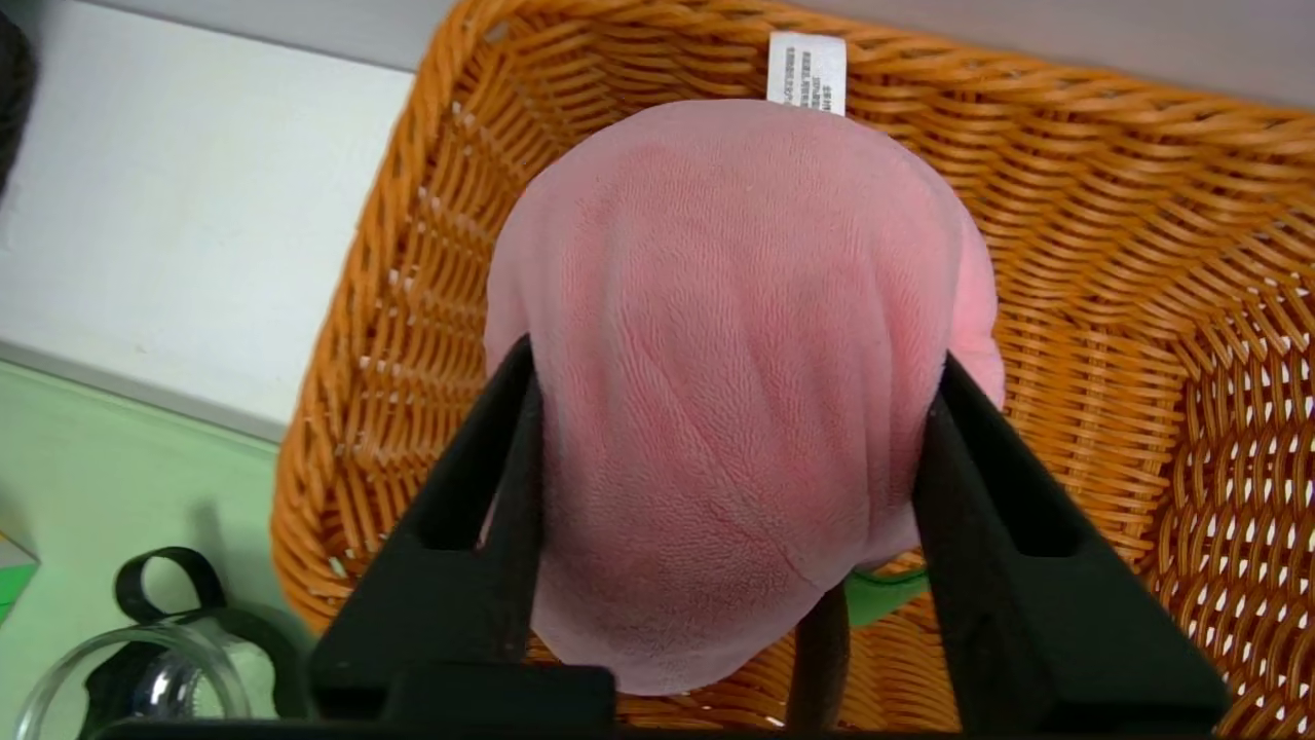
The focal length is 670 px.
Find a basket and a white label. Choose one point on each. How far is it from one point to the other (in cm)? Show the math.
Basket: pixel (1134, 183), depth ≈ 18.8 cm
White label: pixel (805, 58), depth ≈ 17.9 cm
Offset in the image plane ≈ 10.0 cm
Depth offset = 18.8 - 17.9 = 0.9 cm
Total distance = √(offset in the image plane² + depth offset²) = √(10.0² + 0.9²) = 10.0 cm
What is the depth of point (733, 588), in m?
0.105
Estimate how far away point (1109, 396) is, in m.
0.236
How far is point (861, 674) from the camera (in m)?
0.198
